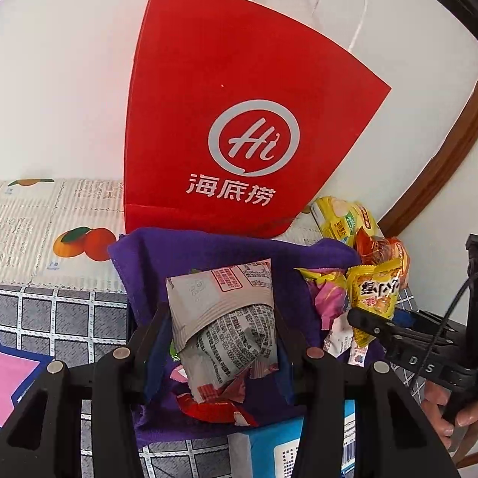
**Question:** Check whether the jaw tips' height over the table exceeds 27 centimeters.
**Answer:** nope

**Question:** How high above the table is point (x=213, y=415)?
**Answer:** 4.8 centimeters

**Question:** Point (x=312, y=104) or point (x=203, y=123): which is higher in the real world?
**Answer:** point (x=312, y=104)

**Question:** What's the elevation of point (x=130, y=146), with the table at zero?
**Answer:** 12.7 centimeters

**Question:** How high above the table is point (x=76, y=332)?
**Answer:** 0.0 centimeters

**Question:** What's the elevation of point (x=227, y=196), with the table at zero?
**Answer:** 8.4 centimeters

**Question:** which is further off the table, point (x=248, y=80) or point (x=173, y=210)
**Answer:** point (x=248, y=80)

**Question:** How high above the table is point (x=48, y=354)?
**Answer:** 0.0 centimeters

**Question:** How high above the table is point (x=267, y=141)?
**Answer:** 16.0 centimeters

